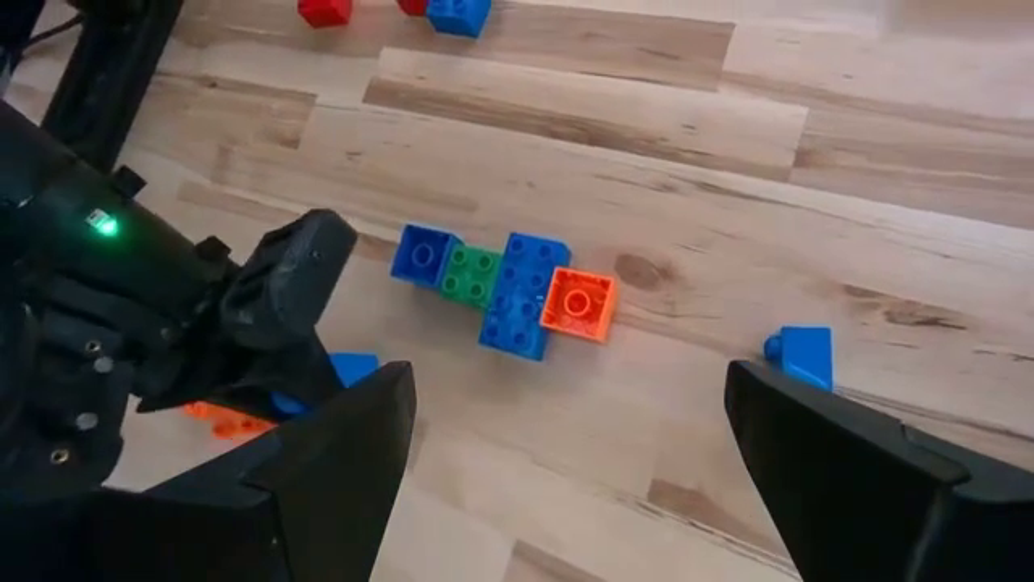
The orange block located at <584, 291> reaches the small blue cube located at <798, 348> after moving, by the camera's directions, 89 millimeters right, 25 millimeters down and 46 millimeters back.
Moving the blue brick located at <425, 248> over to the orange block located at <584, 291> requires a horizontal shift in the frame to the right.
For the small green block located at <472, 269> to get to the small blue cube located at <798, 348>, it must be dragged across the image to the right.
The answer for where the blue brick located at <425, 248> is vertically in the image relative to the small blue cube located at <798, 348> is up.
